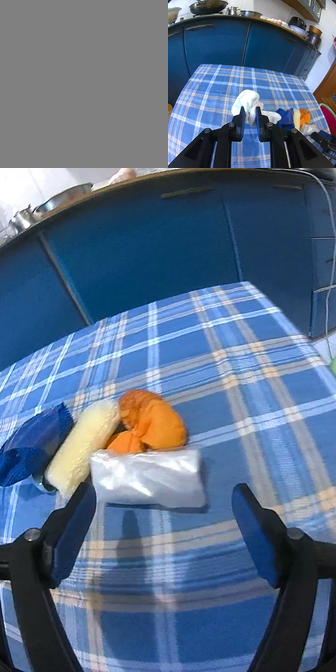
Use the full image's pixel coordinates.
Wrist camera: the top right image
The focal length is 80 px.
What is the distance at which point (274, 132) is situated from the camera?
0.198 ft

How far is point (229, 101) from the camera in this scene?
0.211 metres

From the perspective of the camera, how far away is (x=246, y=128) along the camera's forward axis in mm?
165

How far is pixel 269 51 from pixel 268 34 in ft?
0.447

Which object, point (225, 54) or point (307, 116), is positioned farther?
point (225, 54)

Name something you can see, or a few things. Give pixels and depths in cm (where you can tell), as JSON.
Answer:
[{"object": "blue plaid table", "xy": [214, 90], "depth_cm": 22.9}, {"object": "crumpled white cloth", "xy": [247, 102], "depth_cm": 11.1}, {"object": "wok", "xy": [207, 6]}]

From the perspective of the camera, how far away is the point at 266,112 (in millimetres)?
122

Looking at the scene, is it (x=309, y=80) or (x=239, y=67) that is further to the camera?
(x=309, y=80)

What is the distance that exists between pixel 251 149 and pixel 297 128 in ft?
0.406

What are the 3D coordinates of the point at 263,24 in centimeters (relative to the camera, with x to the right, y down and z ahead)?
(7.1, -37.6, 39.1)

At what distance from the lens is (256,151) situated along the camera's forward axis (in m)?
0.124

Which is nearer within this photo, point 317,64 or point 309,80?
point 317,64

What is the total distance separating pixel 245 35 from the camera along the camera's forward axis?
412mm

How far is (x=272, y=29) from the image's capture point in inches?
17.29

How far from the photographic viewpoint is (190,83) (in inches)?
8.86

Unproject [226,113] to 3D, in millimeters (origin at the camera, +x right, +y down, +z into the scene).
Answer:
(-64, 73, 184)

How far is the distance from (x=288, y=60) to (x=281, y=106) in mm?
637

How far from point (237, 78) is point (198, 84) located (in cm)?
14.8
